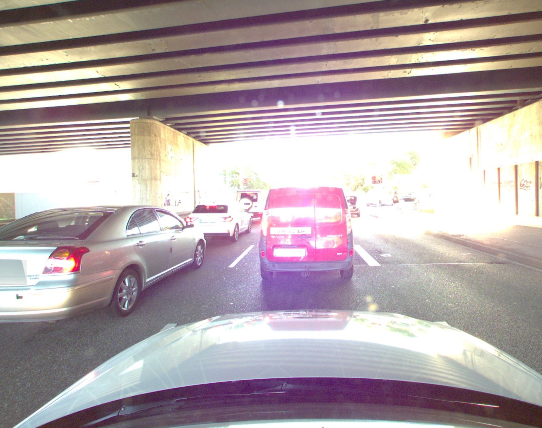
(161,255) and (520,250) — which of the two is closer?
(161,255)

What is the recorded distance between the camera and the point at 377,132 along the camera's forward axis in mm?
17549

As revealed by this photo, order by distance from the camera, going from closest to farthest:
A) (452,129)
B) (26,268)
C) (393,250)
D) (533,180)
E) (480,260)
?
(26,268)
(480,260)
(393,250)
(533,180)
(452,129)

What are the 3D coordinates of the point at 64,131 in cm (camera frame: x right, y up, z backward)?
(-1111, 450, -1724)

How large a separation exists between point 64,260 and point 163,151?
11.0m

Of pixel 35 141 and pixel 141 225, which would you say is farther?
pixel 35 141

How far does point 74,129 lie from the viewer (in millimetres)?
16143

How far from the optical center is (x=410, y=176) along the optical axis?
68.2 metres

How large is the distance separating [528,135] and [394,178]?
196 feet

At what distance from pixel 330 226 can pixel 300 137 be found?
14.7m

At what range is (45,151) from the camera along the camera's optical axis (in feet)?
75.5

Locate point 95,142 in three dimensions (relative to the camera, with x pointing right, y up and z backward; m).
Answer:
(-11.25, 4.63, -20.42)

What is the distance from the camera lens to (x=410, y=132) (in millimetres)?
17030

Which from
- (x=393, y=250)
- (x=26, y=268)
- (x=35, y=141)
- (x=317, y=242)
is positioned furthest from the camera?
(x=35, y=141)

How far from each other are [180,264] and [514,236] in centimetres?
952

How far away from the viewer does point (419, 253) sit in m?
7.50

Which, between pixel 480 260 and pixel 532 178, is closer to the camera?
pixel 480 260

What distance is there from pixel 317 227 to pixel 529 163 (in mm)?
10459

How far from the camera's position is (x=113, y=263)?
3860 millimetres

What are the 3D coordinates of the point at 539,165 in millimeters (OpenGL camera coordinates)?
(9756, 1715, -9622)

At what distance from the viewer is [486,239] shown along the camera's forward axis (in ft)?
26.8

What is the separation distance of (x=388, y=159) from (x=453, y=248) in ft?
207

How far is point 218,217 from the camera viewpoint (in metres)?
10.2
